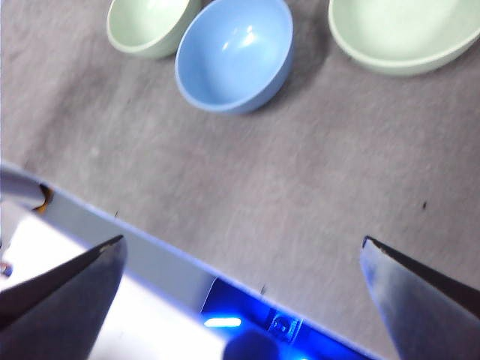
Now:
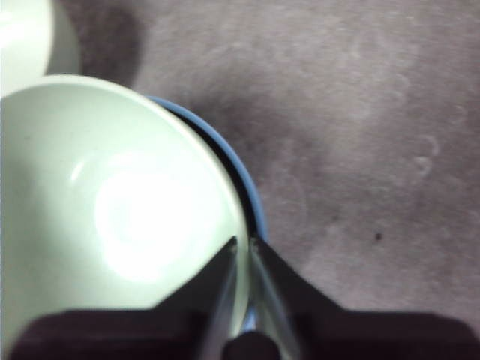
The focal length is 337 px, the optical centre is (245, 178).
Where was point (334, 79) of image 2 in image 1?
out of view
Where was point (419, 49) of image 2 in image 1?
out of view
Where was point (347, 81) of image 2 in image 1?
out of view
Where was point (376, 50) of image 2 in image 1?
out of view
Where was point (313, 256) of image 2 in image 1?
[315, 76]
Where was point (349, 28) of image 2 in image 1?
out of view
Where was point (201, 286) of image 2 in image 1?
on the gripper
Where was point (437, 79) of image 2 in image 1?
out of view
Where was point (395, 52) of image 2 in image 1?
out of view
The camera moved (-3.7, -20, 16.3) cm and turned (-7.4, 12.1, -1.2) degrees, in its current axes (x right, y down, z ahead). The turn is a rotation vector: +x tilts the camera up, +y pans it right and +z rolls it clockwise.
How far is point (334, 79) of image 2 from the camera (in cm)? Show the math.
In image 1: out of view, so can't triangulate
Estimated depth ≈ 20.2 cm
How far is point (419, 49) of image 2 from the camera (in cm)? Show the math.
In image 1: out of view, so can't triangulate
Estimated depth ≈ 19.3 cm
